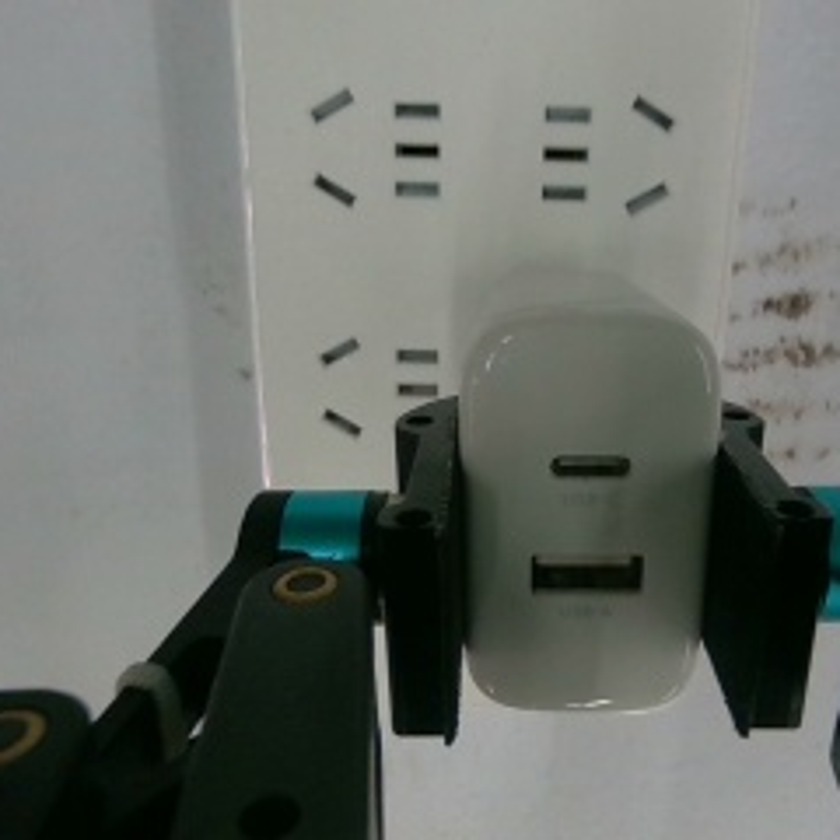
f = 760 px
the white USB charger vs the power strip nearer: The white USB charger
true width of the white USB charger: 2.9 centimeters
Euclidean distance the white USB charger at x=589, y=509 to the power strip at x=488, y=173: 6.5 centimeters
